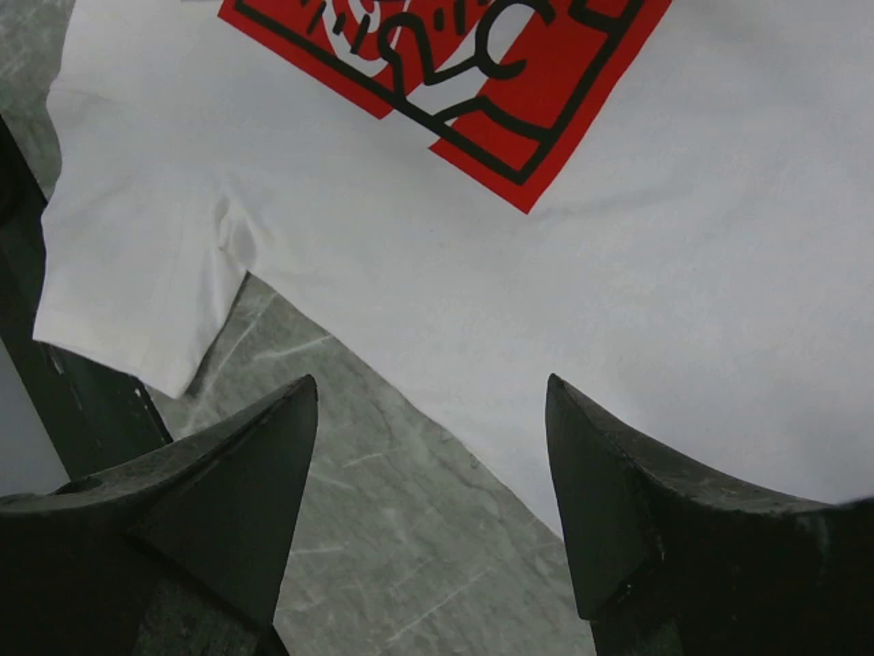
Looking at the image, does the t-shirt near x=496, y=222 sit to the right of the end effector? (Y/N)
Y
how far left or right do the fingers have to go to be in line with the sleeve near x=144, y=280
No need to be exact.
left 9 in
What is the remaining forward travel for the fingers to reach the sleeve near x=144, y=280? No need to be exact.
~7 in
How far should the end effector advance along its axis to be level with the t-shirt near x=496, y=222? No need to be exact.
~5 in
